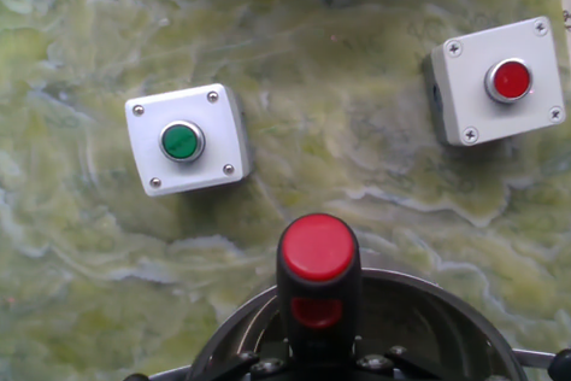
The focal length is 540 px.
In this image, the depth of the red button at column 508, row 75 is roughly 14 inches.
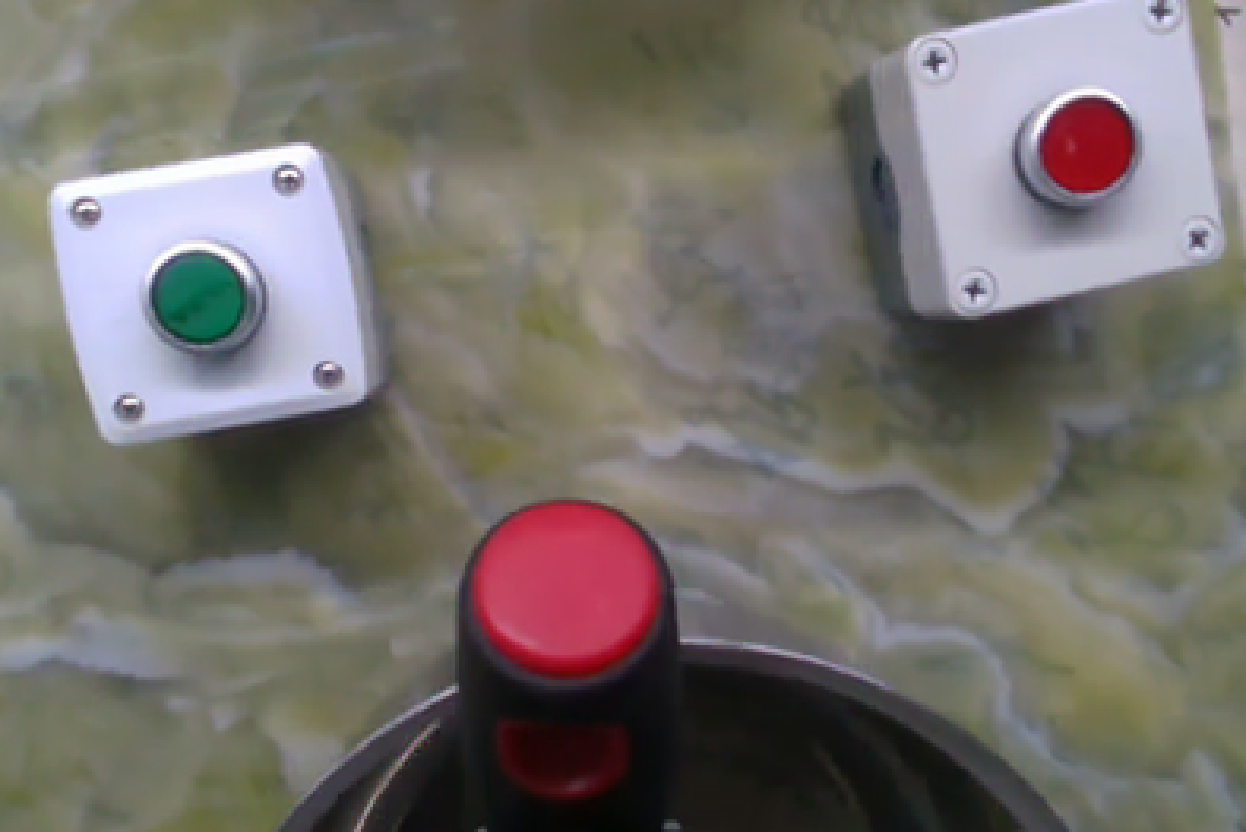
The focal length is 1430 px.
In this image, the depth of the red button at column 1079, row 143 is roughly 14 inches.
